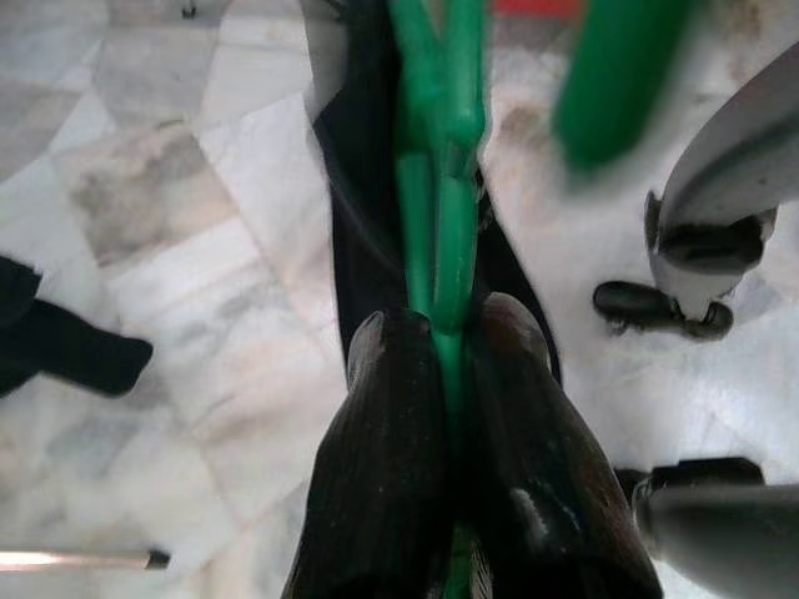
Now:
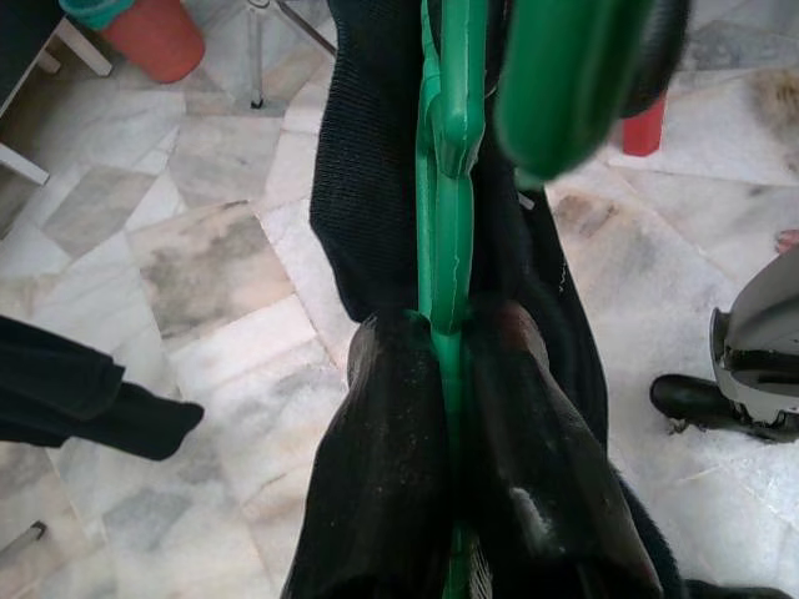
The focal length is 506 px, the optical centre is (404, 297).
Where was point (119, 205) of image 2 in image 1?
[40, 126]
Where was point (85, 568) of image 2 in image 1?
[31, 498]
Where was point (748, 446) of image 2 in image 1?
[681, 345]
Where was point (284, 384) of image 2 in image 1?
[229, 307]
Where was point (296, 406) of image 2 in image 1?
[243, 327]
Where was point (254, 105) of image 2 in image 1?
[185, 14]
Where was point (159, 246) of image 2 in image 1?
[88, 169]
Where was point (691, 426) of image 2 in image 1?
[629, 328]
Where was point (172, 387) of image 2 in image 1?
[113, 315]
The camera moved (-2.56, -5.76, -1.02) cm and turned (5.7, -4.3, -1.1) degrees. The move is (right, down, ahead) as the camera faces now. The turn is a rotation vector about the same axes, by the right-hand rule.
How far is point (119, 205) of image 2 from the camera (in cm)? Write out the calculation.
In image 1: (40, 126)
Lens distortion: small
Corrected for the turn = (40, 126) rotated by (-5.7, 4.3, 1.1) degrees = (106, 181)
Parallax in y = 181 - 205 = -24 px
Pixels from centre = 181 - 297 = -116 px
Depth = (focal length * move down - pixels from centre * move ahead) / parallax = (506 * (-5.76) - (-116) * (-1.02)) / (-24) = (-2914.56 - 118.32) / (-24) = -3032.88 / (-24) = 126.4 cm
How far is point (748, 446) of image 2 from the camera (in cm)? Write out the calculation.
In image 1: (681, 345)
Lens distortion: small
Corrected for the turn = (681, 345) rotated by (-5.7, 4.3, 1.1) degrees = (736, 406)
Parallax in y = 406 - 446 = -40 px
Pixels from centre = 406 - 297 = 109 px
Depth = (focal length * move down - pixels from centre * move ahead) / parallax = (506 * (-5.76) - 109 * (-1.02)) / (-40) = (-2914.56 - (-111.18)) / (-40) = -2803.38 / (-40) = 70.1 cm
